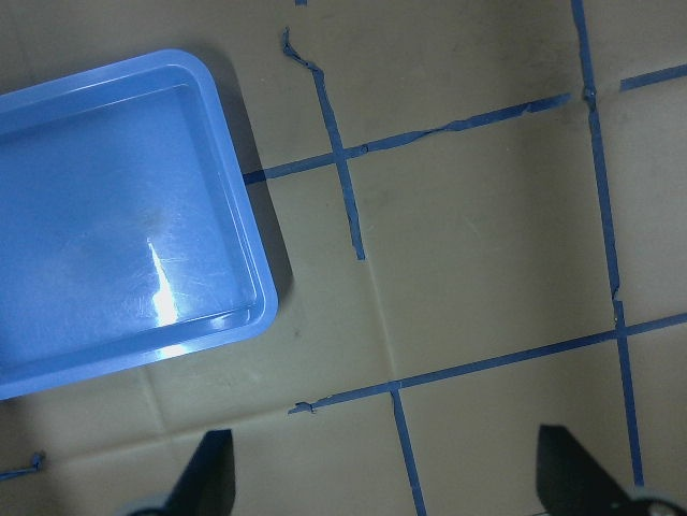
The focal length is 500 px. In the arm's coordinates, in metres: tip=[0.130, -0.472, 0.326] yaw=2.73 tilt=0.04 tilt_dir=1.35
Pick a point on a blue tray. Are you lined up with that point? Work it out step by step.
Blue tray: at (134, 263)
Spot straight below the gripper: (356, 267)
Offset right in the picture ≈ -0.216 m
Offset up in the picture ≈ 0.009 m
Picture right, in the arm's axes = (cos(yaw), sin(yaw)) = (cos(2.73), sin(2.73)) = (-0.916, 0.400)
Picture up, in the arm's axes = (-sin(yaw), cos(yaw)) = (-0.400, -0.916)
Move = offset right · picture right + offset up · picture up = -0.216 · (-0.916, 0.400) + 0.009 · (-0.400, -0.916) = (0.194, -0.095) m
Target = tip + move = (0.130, -0.472) + (0.194, -0.095) = (0.324, -0.567) m
Length of the move = √(0.194² + (-0.095)²) = 0.216 m
Lined up (within 0.02 m)? 0.216 ≥ 0.02, so no
